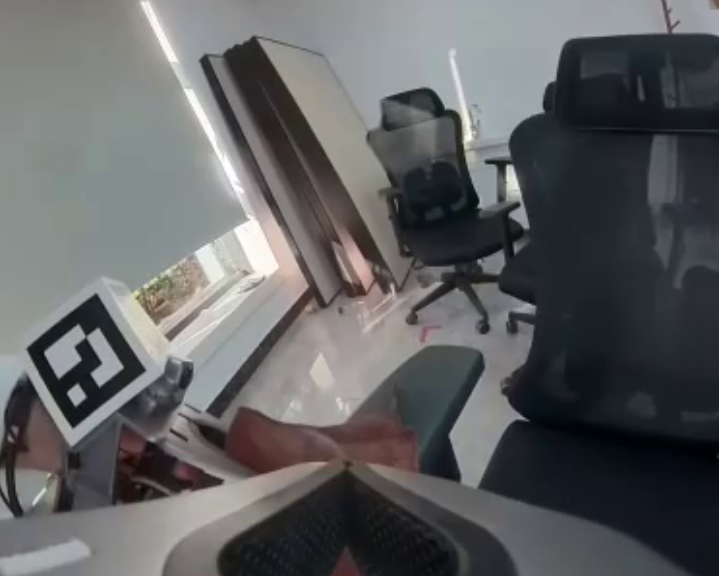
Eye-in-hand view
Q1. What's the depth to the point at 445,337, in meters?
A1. It's 1.444 m away.

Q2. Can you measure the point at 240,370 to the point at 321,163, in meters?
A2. 1.330 m or so.

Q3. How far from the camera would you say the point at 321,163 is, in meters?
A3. The camera is 1.746 m from the point at 321,163.

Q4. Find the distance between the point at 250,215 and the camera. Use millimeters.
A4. That's 1861 mm.

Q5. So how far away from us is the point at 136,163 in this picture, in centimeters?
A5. 120.6 cm from the camera.

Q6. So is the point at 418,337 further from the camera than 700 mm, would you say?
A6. Yes

